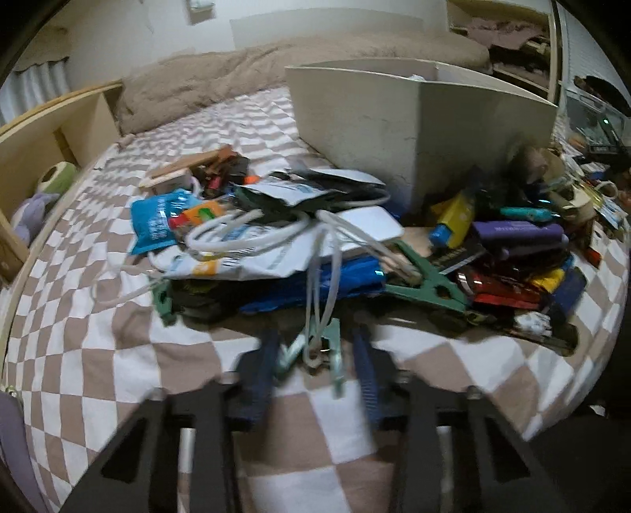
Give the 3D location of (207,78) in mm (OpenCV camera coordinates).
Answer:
(-401, -731, 639)

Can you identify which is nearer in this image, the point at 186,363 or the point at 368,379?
the point at 368,379

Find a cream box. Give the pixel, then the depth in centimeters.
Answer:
(414, 118), 11.3 centimeters

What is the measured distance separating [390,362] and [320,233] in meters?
0.077

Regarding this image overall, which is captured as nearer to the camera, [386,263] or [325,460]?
[325,460]

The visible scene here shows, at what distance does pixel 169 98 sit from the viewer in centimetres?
60.8

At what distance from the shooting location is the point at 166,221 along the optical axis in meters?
0.186

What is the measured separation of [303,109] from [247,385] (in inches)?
12.14

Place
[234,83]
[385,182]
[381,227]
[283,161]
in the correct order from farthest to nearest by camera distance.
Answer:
[234,83] → [283,161] → [385,182] → [381,227]

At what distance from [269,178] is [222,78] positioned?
847 millimetres

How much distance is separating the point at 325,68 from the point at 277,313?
0.210 m

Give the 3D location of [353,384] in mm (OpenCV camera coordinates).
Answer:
(19, 53, 103)

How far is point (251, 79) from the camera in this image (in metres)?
0.692

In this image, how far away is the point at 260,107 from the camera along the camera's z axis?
514mm

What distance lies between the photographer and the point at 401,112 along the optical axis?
12.0 centimetres

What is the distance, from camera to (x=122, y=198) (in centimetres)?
28.3

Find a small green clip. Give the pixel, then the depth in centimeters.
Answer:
(333, 343), 11.0 centimeters

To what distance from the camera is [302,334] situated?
11.7 cm

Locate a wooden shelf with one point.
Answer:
(40, 138)

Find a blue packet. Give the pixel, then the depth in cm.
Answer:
[154,225], 18.1 cm

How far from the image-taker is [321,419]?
0.093 metres

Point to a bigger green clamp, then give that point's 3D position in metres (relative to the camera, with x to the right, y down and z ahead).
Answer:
(430, 284), at (0.059, 0.007, 0.112)
